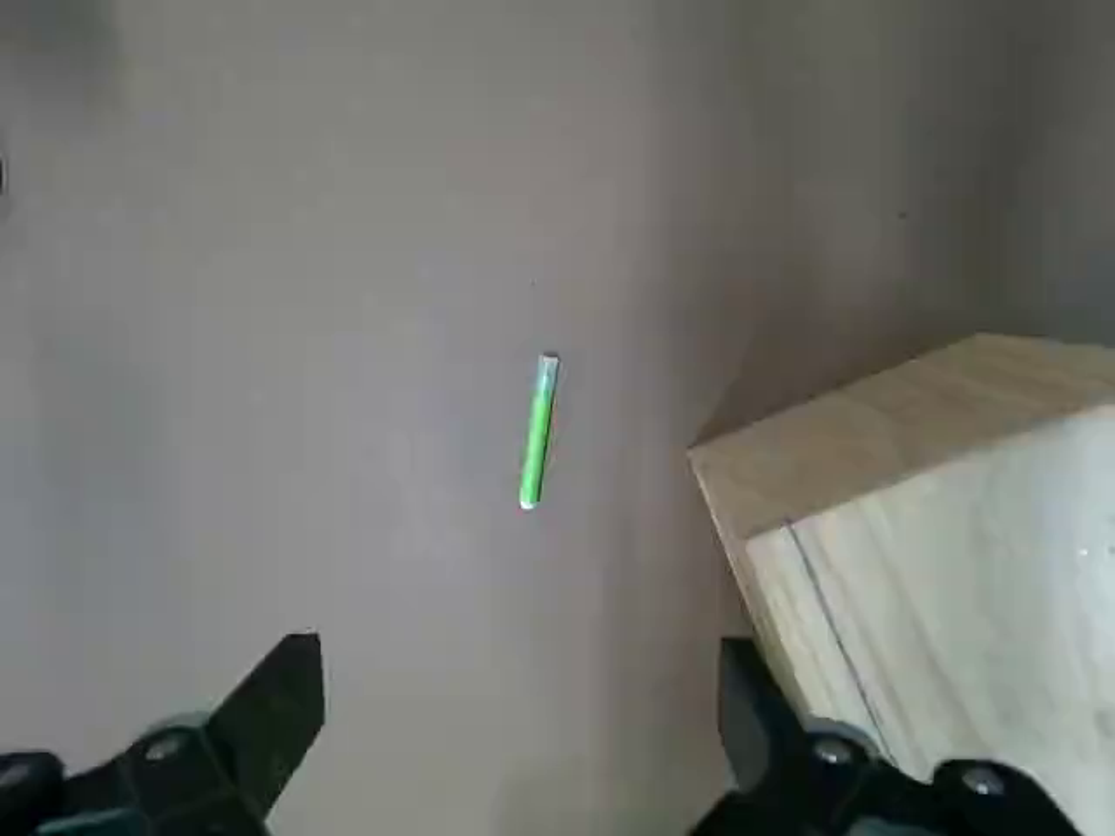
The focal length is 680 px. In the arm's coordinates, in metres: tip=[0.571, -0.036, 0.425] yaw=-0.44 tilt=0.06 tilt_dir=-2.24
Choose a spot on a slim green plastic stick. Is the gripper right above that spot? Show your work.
Slim green plastic stick: pixel (547, 364)
Where the gripper would land: (565, 396)
Error right in the picture ~ -0.015 m
Error up in the picture ~ 0.027 m
Picture right, in the arm's axes = (cos(yaw), sin(yaw)) = (cos(-0.44), sin(-0.44)) = (0.905, -0.426)
Picture up, in the arm's axes = (-sin(yaw), cos(yaw)) = (0.426, 0.905)
Move = error right * picture right + error up * picture up = -0.015 * (0.905, -0.426) + 0.027 * (0.426, 0.905) = (-0.002, 0.031) m
Target = tip + move = (0.571, -0.036) + (-0.002, 0.031) = (0.569, -0.005) m
Length of the move = sqrt((-0.002)**2 + 0.031**2) = 0.031 m
Lined up (within 0.02 m)? 0.031 >= 0.02, so no
